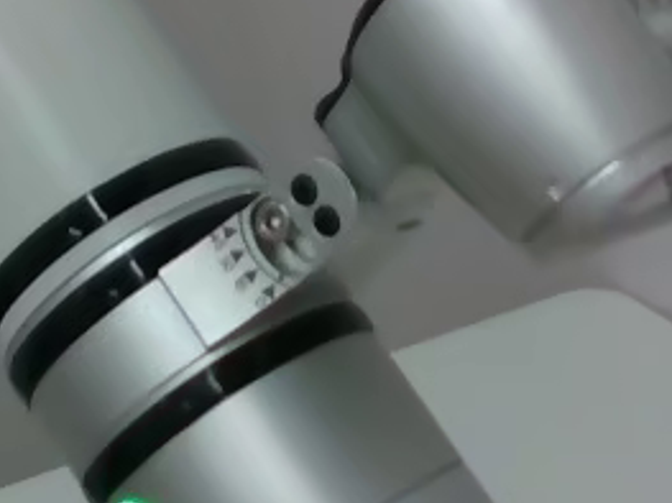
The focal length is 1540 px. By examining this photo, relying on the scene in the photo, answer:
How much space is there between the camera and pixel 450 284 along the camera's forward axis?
1023 mm

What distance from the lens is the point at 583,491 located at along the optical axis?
0.701m

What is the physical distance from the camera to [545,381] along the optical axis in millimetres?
797

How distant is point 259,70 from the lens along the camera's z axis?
3.963 ft

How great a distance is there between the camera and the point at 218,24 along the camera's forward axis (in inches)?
49.49

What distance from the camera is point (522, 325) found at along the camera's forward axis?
0.856 metres

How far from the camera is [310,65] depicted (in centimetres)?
111.1

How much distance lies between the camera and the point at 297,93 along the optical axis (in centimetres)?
115.0
